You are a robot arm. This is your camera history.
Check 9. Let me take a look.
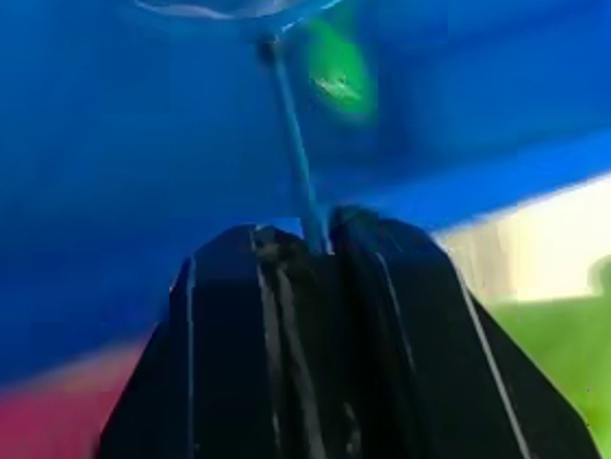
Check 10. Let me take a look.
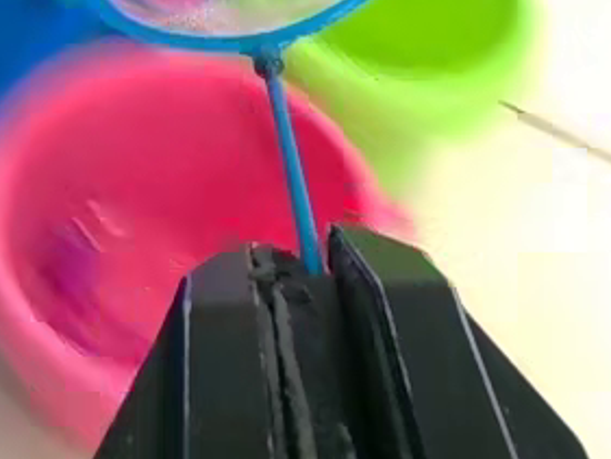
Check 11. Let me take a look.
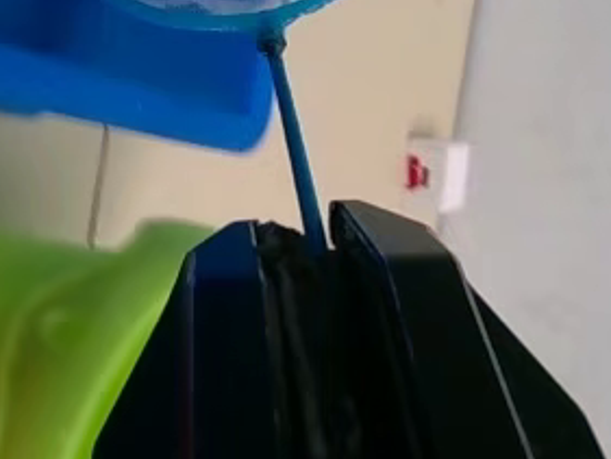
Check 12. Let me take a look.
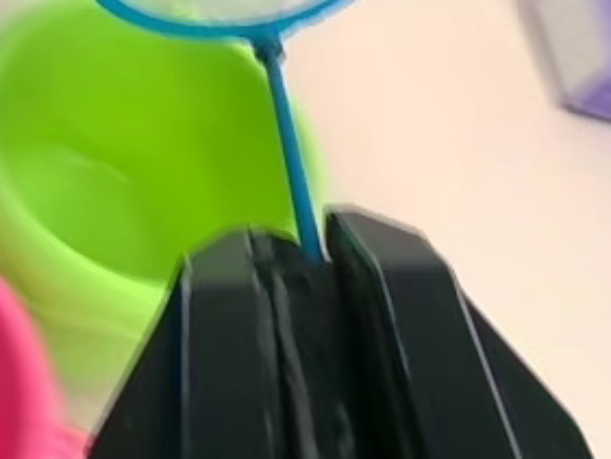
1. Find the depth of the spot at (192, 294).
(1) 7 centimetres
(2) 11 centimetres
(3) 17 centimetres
1
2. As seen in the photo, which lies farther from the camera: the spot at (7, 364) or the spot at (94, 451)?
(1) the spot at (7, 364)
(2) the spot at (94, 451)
1
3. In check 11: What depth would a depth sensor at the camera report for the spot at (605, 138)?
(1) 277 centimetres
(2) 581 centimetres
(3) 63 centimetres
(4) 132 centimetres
3
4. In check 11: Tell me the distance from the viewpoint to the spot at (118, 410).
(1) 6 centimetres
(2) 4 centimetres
1
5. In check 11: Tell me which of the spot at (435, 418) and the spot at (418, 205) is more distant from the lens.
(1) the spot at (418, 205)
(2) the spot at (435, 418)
1
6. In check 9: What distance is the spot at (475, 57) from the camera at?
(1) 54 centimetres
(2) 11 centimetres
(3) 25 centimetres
3
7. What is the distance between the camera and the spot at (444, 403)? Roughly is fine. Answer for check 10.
6 centimetres
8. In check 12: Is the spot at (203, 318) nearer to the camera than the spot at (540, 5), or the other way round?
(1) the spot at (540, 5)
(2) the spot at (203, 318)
2
